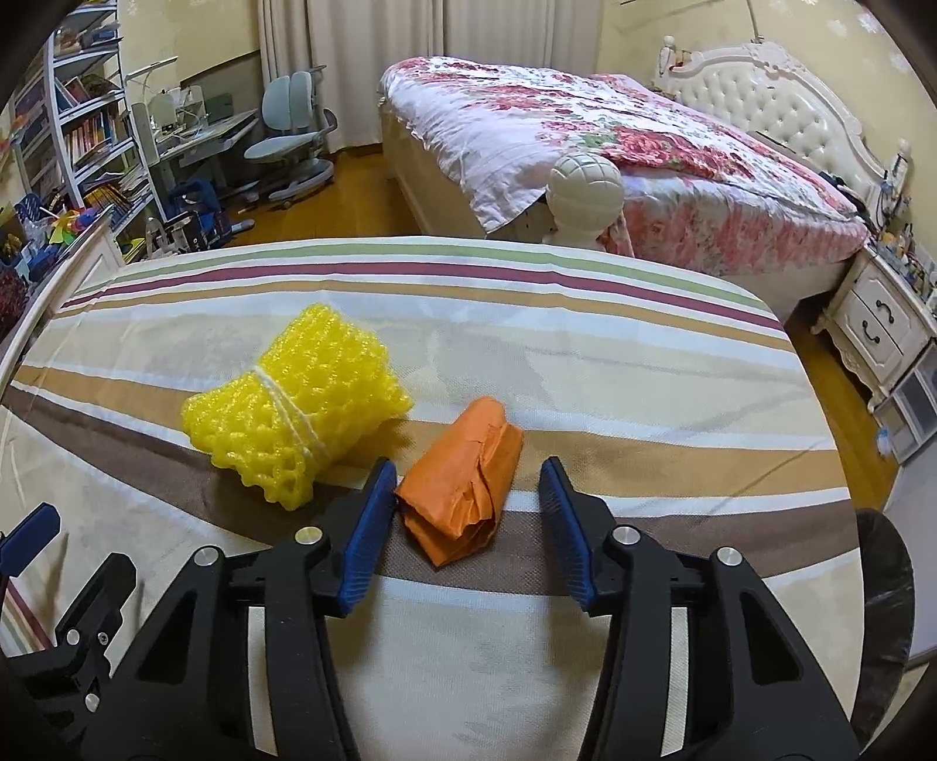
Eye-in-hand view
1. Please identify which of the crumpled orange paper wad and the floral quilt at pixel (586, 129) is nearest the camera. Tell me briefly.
The crumpled orange paper wad, I think.
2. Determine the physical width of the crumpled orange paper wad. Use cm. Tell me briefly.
Around 3.2 cm, I'd say.
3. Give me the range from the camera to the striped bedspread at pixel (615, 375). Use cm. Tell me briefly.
Estimated at 15.3 cm.
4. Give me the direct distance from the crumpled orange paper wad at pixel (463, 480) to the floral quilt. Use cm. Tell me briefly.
About 57.0 cm.
